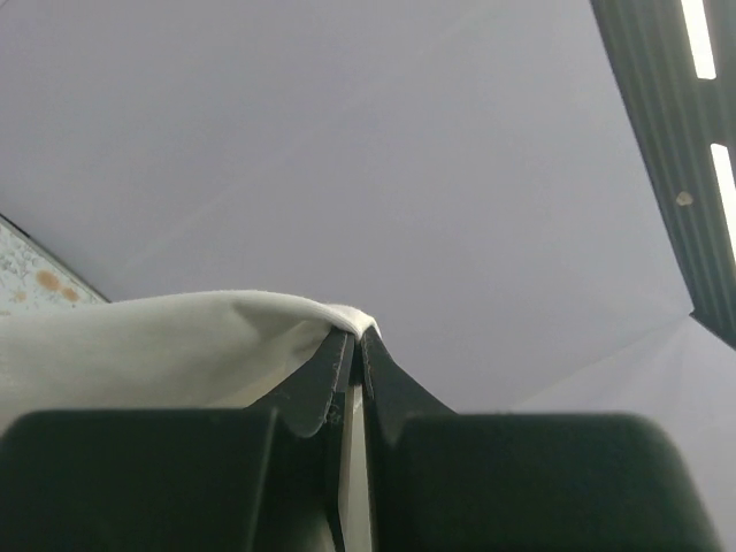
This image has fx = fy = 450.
How far away does the surface at x=50, y=152 sit from the point where this was shot?
Approximately 28.0 inches
The surface at x=450, y=47 — depth?
Approximately 27.8 inches
What's the z-distance of the surface at x=22, y=91 from the camera?
Approximately 26.0 inches
How far is the surface at x=236, y=531 from where the picture was taken?
Approximately 1.1 inches
